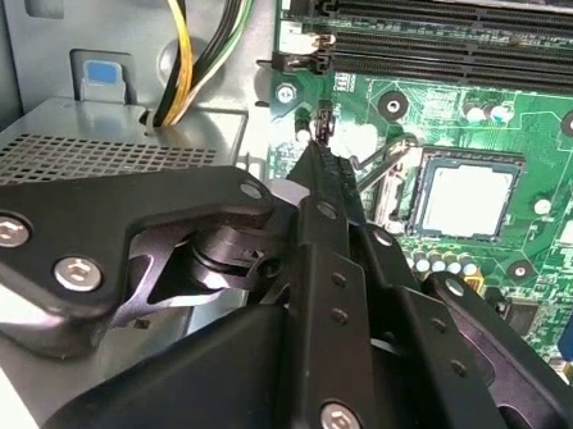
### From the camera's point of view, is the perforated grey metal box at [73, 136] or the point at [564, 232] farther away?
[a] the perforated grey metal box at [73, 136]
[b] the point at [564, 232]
b

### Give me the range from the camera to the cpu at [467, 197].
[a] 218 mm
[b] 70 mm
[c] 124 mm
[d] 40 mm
a

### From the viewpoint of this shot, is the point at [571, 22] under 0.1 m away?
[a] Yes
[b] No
b

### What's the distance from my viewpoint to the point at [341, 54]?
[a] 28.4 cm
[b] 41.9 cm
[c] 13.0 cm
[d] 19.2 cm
d

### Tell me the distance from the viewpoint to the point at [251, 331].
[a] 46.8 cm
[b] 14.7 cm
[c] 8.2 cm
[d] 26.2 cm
c

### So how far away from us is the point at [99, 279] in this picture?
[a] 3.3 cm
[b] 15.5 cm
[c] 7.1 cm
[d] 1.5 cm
c

